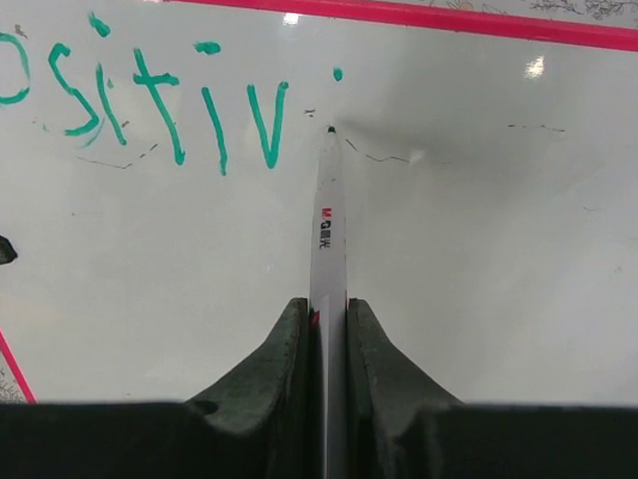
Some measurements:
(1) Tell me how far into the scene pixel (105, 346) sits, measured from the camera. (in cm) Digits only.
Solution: 29.9
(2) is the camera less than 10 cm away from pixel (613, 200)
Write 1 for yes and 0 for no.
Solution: 0
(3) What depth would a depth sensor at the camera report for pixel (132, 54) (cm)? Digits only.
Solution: 18.9
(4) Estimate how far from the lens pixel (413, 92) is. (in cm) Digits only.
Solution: 18.1
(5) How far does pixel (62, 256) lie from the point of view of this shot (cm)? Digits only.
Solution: 25.9
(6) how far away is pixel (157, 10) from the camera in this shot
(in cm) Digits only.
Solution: 17.8
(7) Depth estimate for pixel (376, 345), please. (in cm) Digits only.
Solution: 10.6
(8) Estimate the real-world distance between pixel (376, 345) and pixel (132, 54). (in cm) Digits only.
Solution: 14.5
